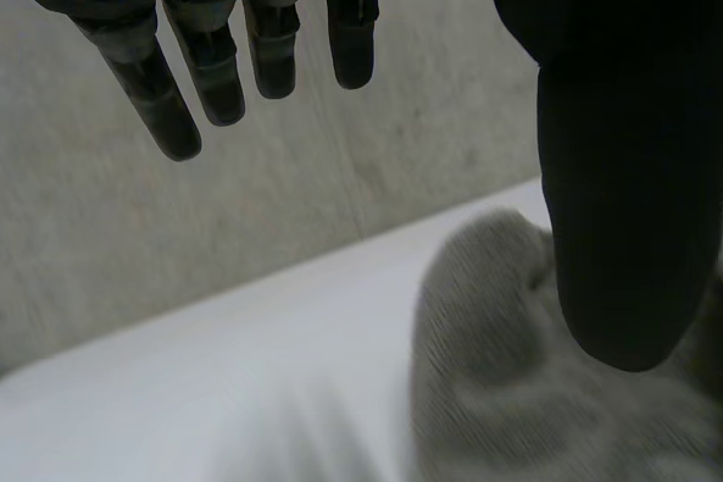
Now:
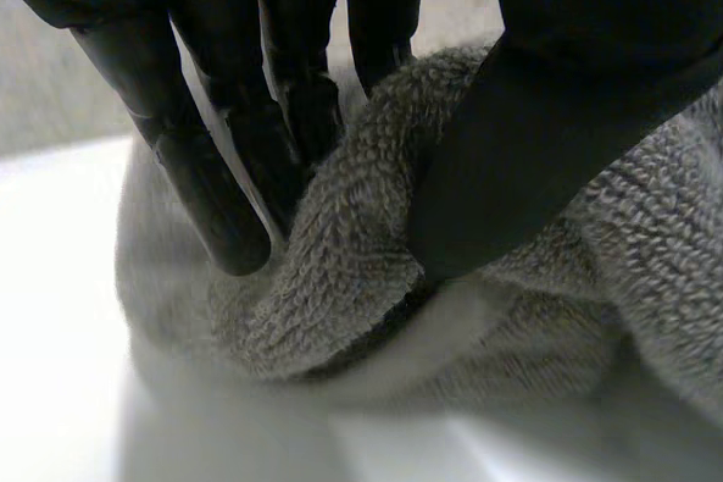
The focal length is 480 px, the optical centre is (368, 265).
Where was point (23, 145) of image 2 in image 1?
[188, 297]
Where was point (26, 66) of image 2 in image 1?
[191, 233]
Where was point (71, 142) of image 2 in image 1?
[225, 289]
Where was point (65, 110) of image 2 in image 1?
[220, 263]
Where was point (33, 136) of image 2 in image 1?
[196, 288]
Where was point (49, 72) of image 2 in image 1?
[208, 234]
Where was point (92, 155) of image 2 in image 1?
[250, 303]
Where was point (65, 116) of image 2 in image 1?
[220, 268]
